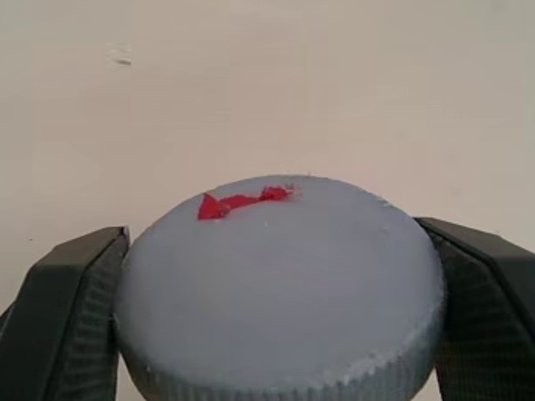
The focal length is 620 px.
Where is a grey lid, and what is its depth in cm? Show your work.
Position in the image: (276, 299)
Edge pixels: (116, 310), (443, 310)
Span in pixels = 443 - 116 = 327 px
Real span ≈ 4.3 cm
Distance = focal length * real span / span in pixels = 620 * 4.3 / 327 = 8.2 cm
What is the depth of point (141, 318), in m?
0.081
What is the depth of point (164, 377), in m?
0.074
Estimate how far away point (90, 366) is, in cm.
7.3
